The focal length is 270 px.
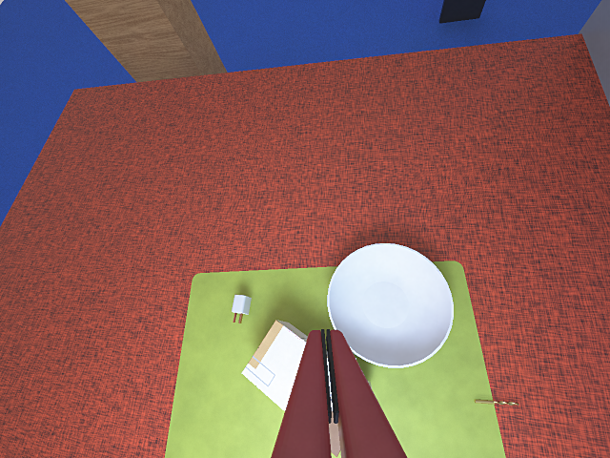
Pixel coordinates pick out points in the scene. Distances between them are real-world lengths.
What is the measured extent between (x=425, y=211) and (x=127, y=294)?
25.35 inches

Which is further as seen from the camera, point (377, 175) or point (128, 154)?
point (128, 154)

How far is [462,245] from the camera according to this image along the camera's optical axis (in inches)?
19.30

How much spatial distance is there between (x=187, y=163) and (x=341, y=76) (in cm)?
45.4

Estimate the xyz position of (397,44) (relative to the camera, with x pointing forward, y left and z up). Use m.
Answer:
(1.845, -0.630, 1.250)

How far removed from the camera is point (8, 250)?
70.4 centimetres

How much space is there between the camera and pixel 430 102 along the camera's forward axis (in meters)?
0.62

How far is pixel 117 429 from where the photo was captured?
0.49m

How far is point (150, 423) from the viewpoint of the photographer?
482 mm

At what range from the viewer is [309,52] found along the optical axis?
1.99 m

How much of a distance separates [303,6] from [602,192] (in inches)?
98.80

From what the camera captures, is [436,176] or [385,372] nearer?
[385,372]

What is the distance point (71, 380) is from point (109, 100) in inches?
30.99

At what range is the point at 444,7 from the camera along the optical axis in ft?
5.73

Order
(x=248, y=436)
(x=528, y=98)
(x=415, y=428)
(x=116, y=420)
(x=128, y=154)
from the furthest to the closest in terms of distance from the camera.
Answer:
(x=128, y=154), (x=528, y=98), (x=116, y=420), (x=248, y=436), (x=415, y=428)

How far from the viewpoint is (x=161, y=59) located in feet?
4.24

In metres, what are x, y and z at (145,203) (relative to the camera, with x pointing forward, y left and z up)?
(0.672, 0.394, 0.062)

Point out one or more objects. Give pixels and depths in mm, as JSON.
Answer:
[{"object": "plug", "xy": [240, 306], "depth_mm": 491}, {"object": "bowl", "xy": [391, 305], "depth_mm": 472}]
